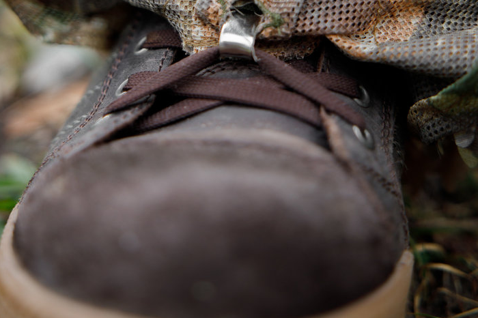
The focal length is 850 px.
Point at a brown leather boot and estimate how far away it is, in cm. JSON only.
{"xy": [214, 200], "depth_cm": 20.8}
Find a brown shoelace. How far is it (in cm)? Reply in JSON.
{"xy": [245, 91], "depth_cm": 24.5}
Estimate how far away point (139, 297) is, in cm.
20.8
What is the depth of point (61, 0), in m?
0.344
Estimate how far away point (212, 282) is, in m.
0.206
